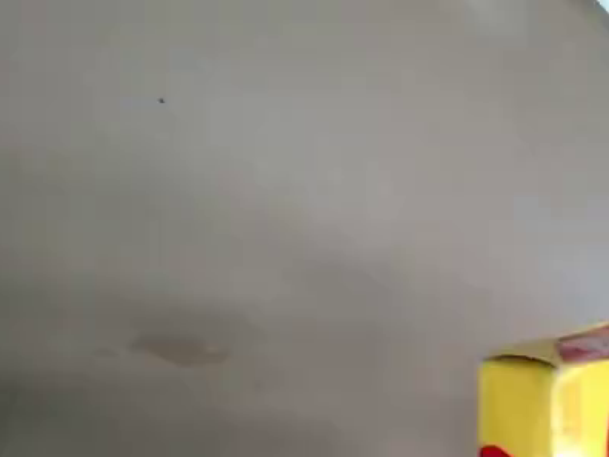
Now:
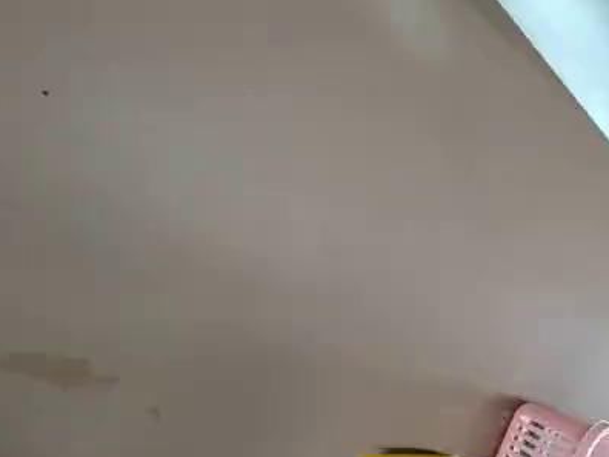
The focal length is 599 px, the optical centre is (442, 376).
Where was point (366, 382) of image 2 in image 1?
[444, 351]
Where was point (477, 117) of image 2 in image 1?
[548, 87]
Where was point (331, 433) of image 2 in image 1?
[412, 399]
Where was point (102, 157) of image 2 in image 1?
[211, 155]
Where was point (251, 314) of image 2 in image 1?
[340, 291]
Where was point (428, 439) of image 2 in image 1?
hidden
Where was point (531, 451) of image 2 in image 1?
hidden
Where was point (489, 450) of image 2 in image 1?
hidden
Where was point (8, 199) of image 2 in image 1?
[136, 199]
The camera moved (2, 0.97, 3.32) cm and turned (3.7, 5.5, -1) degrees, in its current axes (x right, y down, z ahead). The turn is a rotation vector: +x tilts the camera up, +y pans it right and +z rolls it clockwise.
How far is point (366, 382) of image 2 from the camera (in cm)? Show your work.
Match in image 1: (444, 351)
Lens distortion: small
With the camera's turn undone = (444, 351) rotated by (-3.7, -5.5, 1) degrees = (386, 389)
Shift in x = 386 − 366 = 20 px
Pixels from centre = 386 − 442 = -56 px
Depth = (focal length × move right − pixels from centre × move ahead) / shift = (599 × 2 − (-56) × 3.32) / 20 = (1198 − (-185.92)) / 20 = 1383.92 / 20 = 69.2 cm
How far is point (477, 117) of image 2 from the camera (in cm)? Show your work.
Match in image 1: (548, 87)
Lens distortion: small
With the camera's turn undone = (548, 87) rotated by (-3.7, -5.5, 1) degrees = (492, 138)
Shift in y = 138 − 117 = 21 px
Pixels from centre = 138 − 376 = -238 px
Depth = (focal length × move down − pixels from centre × move ahead) / shift = (599 × 0.97 − (-238) × 3.32) / 21 = (581.03 − (-790.16)) / 21 = 1371.19 / 21 = 65.3 cm
